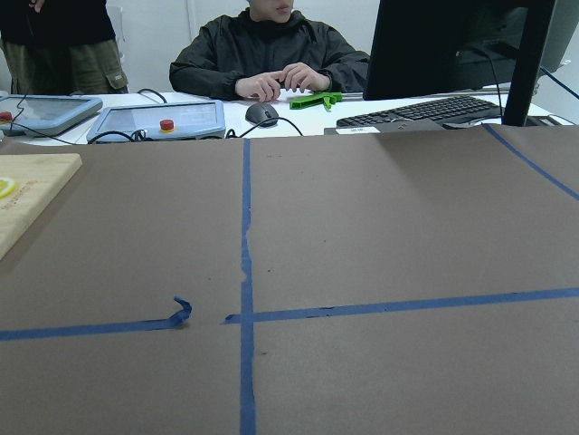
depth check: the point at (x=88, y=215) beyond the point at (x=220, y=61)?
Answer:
no
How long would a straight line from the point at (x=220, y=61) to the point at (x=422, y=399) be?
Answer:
~1311 mm
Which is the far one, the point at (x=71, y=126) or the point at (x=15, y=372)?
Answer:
the point at (x=71, y=126)
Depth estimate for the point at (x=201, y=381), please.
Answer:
~288 mm
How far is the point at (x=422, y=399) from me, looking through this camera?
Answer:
~276 mm
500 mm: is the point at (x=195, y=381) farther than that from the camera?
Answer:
no
